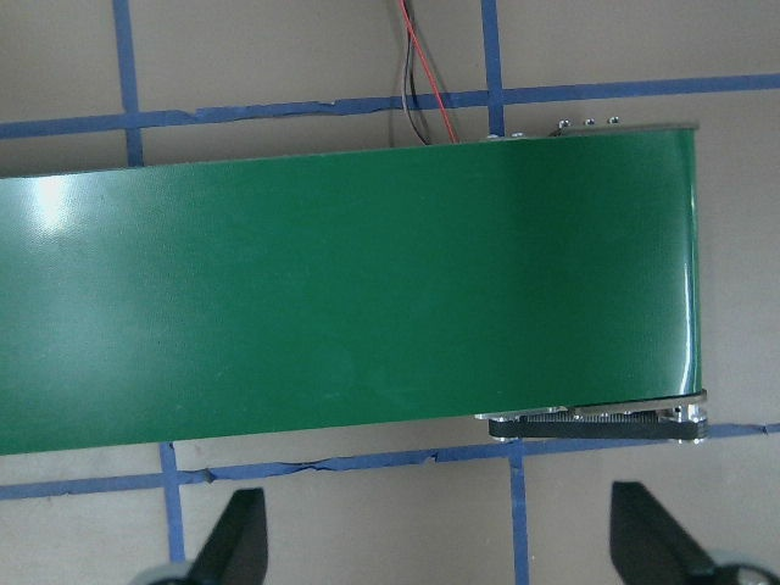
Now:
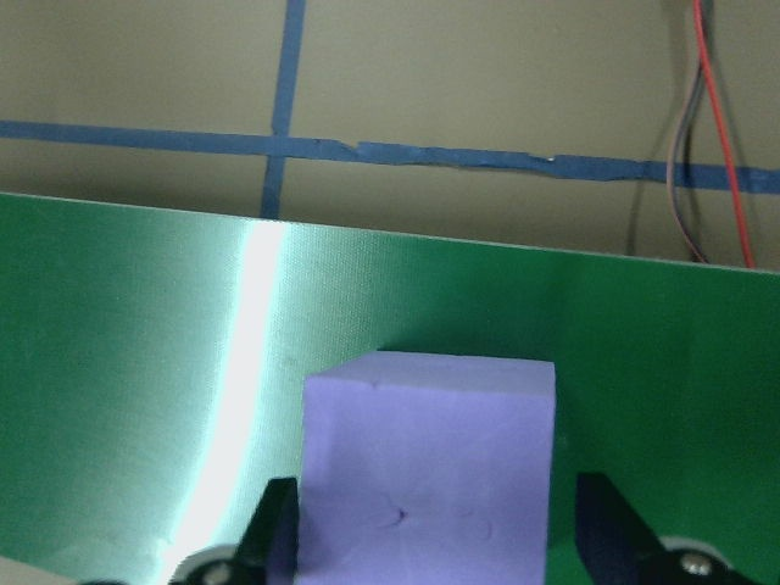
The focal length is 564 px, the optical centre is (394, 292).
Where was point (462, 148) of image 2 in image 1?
[272, 103]
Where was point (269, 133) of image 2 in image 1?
[123, 111]
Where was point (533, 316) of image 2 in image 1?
[337, 194]
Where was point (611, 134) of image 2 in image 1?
[366, 82]
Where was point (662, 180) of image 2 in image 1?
[402, 107]
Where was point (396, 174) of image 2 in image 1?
[229, 128]
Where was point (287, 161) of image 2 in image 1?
[142, 130]
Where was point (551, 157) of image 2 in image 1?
[333, 102]
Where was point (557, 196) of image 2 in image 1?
[341, 127]
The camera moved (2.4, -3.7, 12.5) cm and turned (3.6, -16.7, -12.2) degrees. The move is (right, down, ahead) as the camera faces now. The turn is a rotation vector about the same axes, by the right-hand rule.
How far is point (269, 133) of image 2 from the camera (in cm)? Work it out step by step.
In image 1: (123, 111)
Lens distortion: small
With the camera's turn undone = (123, 111) rotated by (-3.6, 16.7, 12.2) degrees = (342, 131)
Disparity in x = 342 − 269 = 73 px
Pixels from centre = 342 − 394 = -52 px
Depth = (focal length × move right − pixels from centre × move ahead) ÷ disparity = (564 × 2.4 − (-52) × 12.5) ÷ 73 = (1353.6 − (-650)) ÷ 73 = 2003.6 ÷ 73 = 27.4 cm
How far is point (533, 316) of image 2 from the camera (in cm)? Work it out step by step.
In image 1: (337, 194)
Lens distortion: small
With the camera's turn undone = (337, 194) rotated by (-3.6, 16.7, 12.2) degrees = (520, 236)
Disparity in y = 236 − 316 = -80 px
Pixels from centre = 236 − 292 = -56 px
Depth = (focal length × move down − pixels from centre × move ahead) ÷ disparity = (564 × (-3.7) − (-56) × 12.5) ÷ (-80) = (-2086.8 − (-700)) ÷ (-80) = -1386.8 ÷ (-80) = 17.3 cm
